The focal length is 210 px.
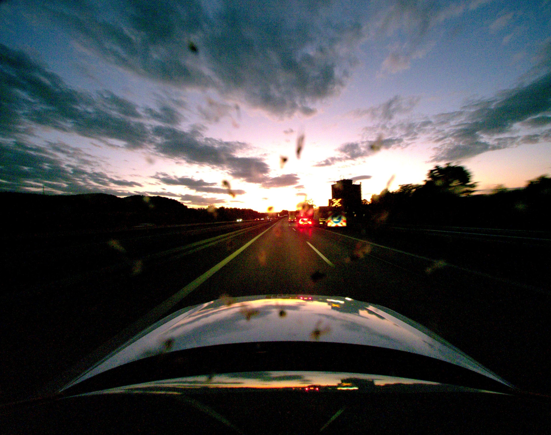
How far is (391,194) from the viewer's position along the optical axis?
74838 mm

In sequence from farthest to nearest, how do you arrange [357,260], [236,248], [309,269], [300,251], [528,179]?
[528,179], [236,248], [300,251], [357,260], [309,269]

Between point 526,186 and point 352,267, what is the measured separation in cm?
6634

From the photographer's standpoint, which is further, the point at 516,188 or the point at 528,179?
the point at 516,188

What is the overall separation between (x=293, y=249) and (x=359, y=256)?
326cm

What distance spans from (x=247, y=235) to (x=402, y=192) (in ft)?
190

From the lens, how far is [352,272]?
5.63m

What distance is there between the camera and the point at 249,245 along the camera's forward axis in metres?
11.6

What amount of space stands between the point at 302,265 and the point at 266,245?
5.28 metres

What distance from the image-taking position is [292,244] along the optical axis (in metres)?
12.0

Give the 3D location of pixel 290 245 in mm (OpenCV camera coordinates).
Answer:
(630, 1605, 11495)

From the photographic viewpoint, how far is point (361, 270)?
5.78m

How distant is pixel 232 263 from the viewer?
7136 mm

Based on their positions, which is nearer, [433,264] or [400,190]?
[433,264]

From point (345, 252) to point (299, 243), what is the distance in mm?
3970

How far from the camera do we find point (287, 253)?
8.87m

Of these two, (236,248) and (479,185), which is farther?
(479,185)

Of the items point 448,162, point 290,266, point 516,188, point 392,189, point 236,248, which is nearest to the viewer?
point 290,266

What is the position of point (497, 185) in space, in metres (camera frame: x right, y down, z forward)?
(68.27, -9.40, 64.57)

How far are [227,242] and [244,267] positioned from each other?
6.85m

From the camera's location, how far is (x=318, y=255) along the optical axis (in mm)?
8248

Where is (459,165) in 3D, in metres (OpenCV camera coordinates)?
(35.67, -9.89, 40.83)

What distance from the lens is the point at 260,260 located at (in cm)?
757
